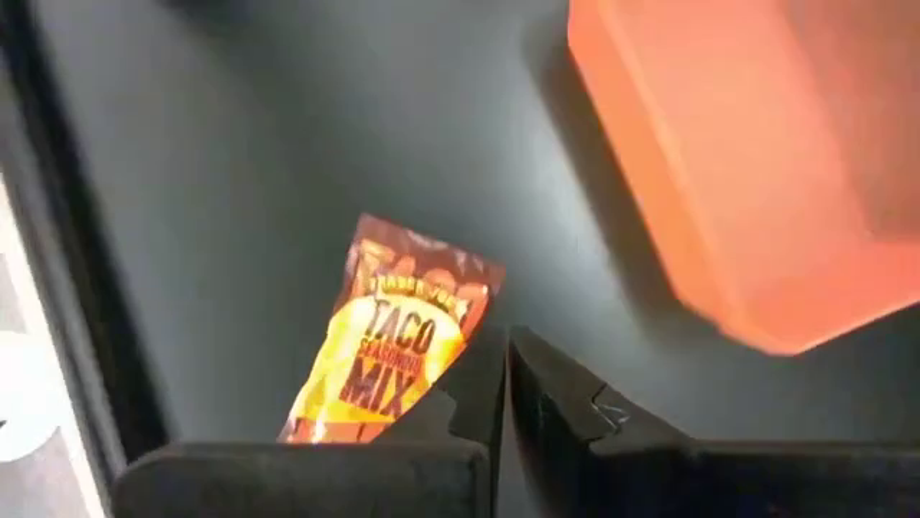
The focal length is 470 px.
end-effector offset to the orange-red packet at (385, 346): left 4.8 centimeters, down 6.0 centimeters, forward 10.2 centimeters
